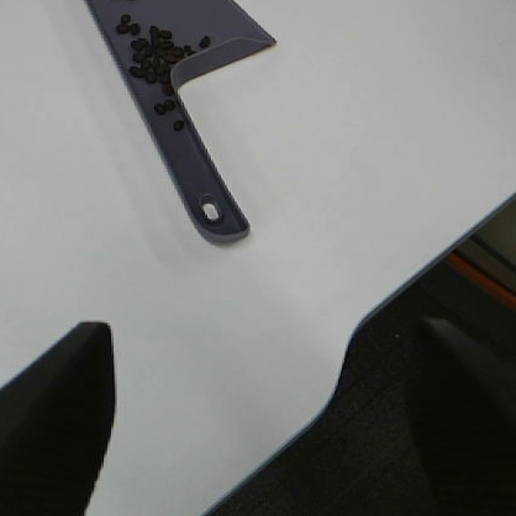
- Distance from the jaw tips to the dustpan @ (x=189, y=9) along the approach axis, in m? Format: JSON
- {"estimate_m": 0.402}
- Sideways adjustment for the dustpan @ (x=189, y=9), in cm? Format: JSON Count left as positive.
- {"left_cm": 4.9}
